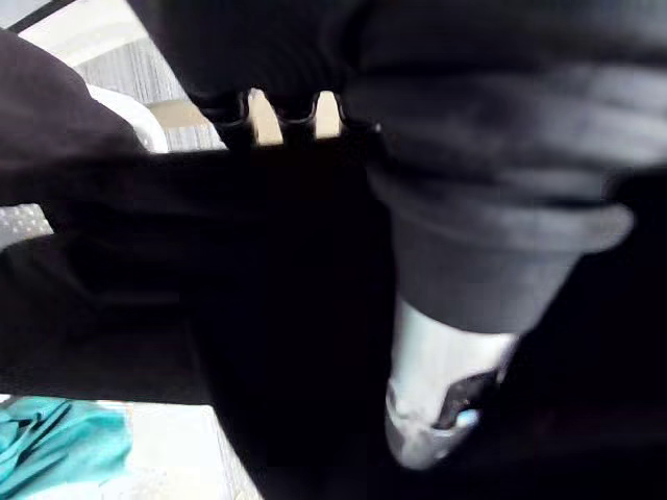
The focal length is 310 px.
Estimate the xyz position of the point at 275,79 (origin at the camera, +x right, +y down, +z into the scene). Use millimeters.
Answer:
(-15, -42, 74)

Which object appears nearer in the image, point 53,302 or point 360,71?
point 360,71

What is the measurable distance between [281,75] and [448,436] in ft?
0.389

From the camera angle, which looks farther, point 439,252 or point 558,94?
point 439,252

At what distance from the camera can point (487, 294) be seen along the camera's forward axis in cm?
7.9

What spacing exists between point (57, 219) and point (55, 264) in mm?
24

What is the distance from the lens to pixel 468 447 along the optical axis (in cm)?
11.8

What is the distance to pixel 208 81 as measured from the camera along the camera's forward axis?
0.272ft

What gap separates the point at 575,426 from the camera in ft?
0.346

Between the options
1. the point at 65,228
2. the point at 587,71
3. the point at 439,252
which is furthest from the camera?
the point at 65,228

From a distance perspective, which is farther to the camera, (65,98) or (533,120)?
(65,98)

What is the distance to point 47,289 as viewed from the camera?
0.172 m

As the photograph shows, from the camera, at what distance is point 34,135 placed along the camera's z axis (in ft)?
0.517

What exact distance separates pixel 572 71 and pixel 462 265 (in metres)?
0.041

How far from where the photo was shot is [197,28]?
0.217ft

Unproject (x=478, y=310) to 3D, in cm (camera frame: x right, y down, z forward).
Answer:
(3.6, 1.3, 8.3)

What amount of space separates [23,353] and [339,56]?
0.240 metres

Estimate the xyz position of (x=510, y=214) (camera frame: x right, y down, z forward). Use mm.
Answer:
(32, -9, 59)

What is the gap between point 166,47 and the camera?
0.078 meters

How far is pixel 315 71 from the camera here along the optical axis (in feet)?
0.221

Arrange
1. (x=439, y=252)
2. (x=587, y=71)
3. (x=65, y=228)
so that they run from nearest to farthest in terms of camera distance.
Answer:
(x=587, y=71), (x=439, y=252), (x=65, y=228)

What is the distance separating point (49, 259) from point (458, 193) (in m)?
0.207
